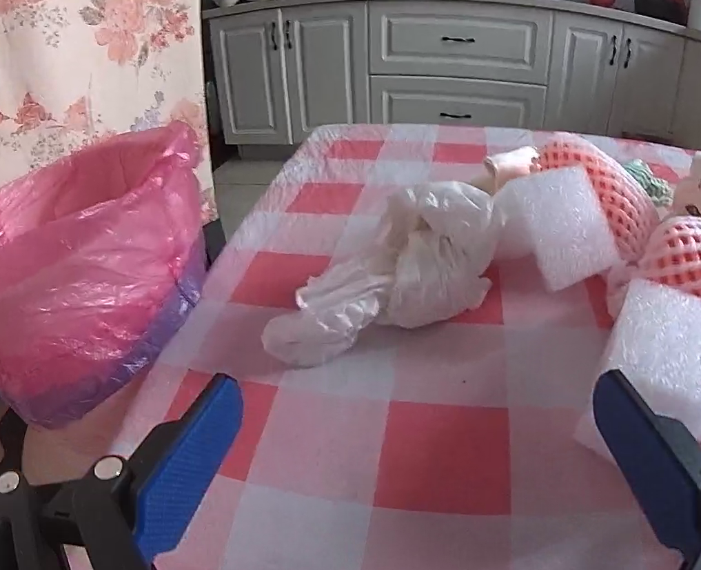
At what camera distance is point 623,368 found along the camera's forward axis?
0.124 meters

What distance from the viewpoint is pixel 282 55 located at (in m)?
1.643

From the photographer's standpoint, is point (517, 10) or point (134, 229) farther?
point (517, 10)

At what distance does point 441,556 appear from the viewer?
13.8cm

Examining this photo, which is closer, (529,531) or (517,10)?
(529,531)

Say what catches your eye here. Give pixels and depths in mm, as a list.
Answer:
- crumpled white plastic bag (394, 267): 215 mm
- pink bag (63, 281): 181 mm
- red-and-white checked table (422, 467): 170 mm

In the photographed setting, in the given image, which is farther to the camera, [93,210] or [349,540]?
[93,210]

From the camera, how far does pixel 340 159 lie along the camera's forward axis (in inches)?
16.82

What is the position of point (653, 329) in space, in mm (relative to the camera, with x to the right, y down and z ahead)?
(115, 19, 132)

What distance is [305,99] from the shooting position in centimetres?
175.2

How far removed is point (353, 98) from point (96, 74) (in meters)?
1.412

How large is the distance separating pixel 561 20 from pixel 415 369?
1.650m

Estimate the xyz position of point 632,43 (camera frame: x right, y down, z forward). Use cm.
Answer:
(106.8, -94.5, 119.1)

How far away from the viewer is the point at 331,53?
5.216ft

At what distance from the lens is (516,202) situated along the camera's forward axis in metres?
0.200

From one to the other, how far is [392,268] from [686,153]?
19.35 inches

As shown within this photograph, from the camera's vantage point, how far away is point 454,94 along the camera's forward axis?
5.127 feet

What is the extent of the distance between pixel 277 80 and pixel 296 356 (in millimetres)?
1798
